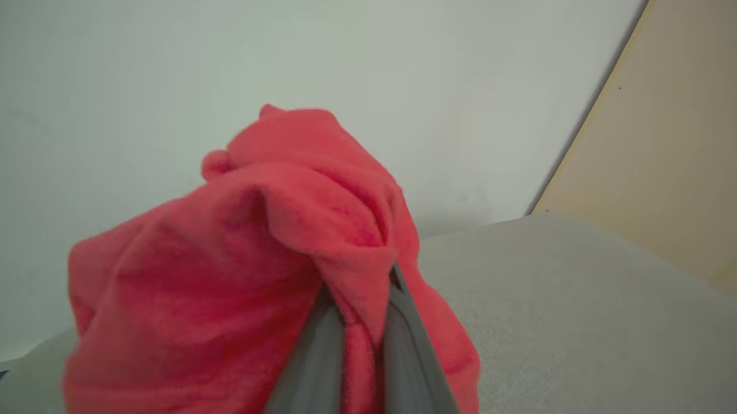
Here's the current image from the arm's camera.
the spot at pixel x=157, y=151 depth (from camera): 35 cm
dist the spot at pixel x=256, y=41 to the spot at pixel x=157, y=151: 19 cm
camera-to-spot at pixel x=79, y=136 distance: 31 cm
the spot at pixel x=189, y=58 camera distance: 33 cm
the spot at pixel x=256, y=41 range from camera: 34 cm
